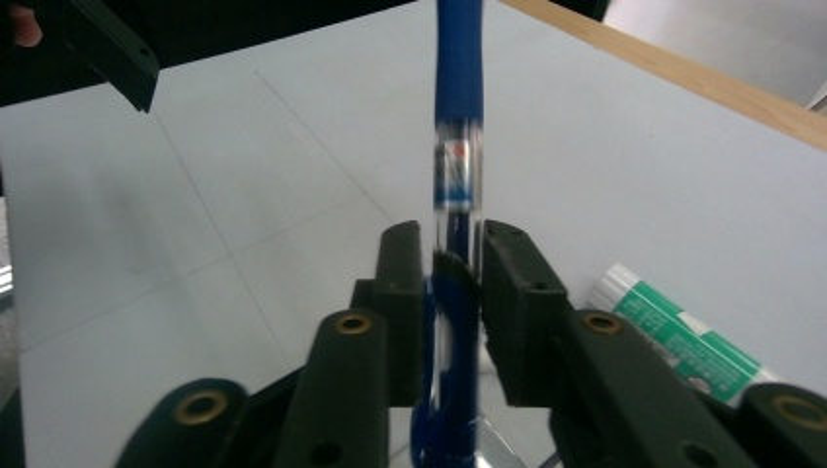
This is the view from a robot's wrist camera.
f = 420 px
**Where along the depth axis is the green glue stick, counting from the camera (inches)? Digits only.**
7.1

